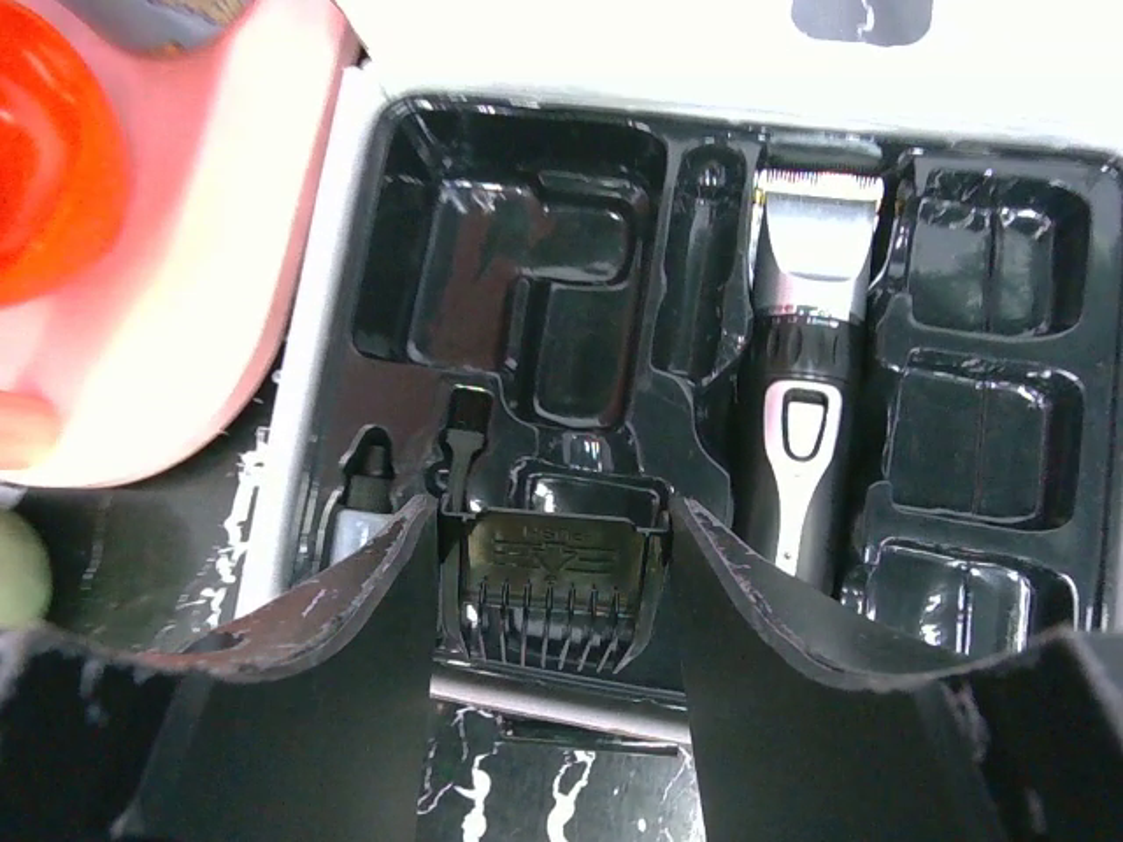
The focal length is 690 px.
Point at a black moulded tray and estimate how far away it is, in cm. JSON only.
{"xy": [548, 258], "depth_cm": 27.8}
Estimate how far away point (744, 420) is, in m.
0.226
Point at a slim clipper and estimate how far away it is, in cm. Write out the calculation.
Position in the image: (816, 218)
Endpoints: (740, 371), (855, 385)
Size in pixels = √((855 - 740)² + (385 - 371)²) = 116 px
Real size ≈ 3.7 cm
Distance from the camera = focal length · real size / size in pixels = 690 · 3.7 / 116 = 22.0 cm
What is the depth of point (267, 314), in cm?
27.1
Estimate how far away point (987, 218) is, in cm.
23.3
